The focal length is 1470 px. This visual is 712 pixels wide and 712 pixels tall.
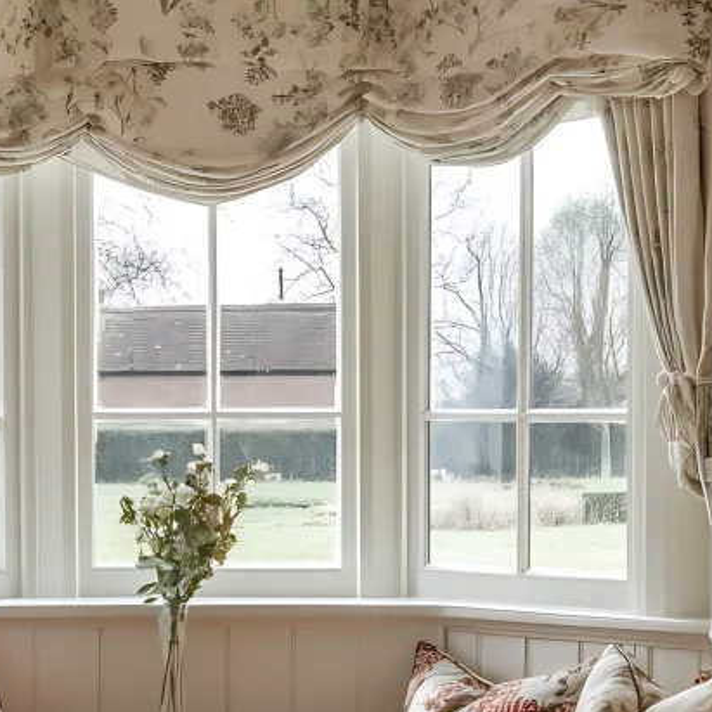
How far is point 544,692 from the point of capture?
3390mm

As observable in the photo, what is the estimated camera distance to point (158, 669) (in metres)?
3.81

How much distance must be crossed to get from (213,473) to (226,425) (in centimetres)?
14

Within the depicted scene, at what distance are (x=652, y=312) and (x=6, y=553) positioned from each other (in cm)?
179

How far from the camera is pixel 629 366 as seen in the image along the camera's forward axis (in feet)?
12.2

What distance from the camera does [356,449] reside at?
3972mm

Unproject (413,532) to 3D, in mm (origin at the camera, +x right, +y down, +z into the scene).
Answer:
(154, 475, 3960)

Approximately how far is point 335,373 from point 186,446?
1.48ft

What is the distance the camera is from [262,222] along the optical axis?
4.01 meters

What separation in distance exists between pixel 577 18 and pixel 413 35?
1.39 ft

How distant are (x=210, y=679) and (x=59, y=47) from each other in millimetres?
1679

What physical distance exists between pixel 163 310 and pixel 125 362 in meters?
0.18

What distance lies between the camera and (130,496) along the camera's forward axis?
3.95 m

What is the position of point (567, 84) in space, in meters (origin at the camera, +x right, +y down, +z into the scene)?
(0.49, -0.64, 3.60)

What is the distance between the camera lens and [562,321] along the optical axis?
12.5 feet

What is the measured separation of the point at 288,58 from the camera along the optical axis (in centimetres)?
378

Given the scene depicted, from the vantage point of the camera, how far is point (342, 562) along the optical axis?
397 centimetres

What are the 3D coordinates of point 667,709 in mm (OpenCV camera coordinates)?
(660, 749, 3132)
